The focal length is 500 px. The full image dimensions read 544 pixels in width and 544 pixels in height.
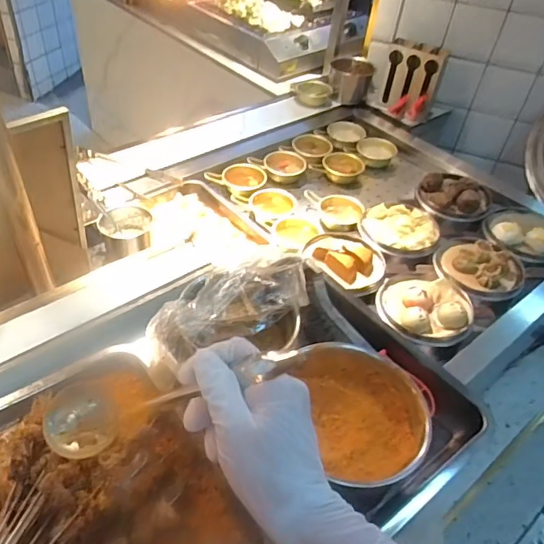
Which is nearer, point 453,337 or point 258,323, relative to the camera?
point 258,323

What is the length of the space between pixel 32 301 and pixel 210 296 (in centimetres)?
33.5

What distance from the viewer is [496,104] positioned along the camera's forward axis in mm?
1480

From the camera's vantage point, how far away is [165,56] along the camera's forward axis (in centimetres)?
198.2

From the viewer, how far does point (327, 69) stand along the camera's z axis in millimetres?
1577

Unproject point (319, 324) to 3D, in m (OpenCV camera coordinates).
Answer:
(0.060, 0.068, 0.646)

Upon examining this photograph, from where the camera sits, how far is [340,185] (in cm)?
139.2

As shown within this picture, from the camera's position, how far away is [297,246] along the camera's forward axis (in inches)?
44.46

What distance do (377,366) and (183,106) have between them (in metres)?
1.724

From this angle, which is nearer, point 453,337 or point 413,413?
point 413,413

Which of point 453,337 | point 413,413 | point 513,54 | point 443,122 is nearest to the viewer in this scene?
point 413,413

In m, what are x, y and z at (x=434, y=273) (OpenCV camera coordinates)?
(0.338, 0.004, 1.067)

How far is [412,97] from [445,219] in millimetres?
408

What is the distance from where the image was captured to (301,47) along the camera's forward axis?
5.358 ft

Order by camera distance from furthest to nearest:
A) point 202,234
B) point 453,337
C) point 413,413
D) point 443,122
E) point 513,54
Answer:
point 443,122 → point 513,54 → point 202,234 → point 453,337 → point 413,413

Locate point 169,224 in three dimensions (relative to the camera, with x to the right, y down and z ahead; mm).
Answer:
(-250, -113, 1215)

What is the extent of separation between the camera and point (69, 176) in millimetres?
719

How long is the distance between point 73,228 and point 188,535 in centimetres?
51.1

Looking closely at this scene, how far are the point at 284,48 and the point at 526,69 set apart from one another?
70.2 cm

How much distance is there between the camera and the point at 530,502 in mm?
1477

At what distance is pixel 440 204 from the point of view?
4.043ft

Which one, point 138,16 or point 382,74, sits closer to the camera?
point 382,74

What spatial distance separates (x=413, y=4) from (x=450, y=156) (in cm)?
48.2
